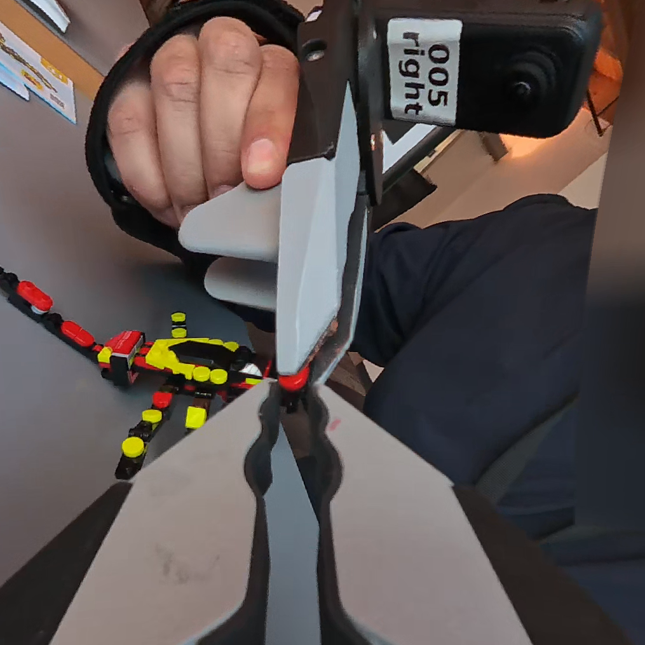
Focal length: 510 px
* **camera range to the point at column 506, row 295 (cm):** 36.1
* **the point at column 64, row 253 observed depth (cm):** 30.8
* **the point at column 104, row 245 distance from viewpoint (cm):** 35.3
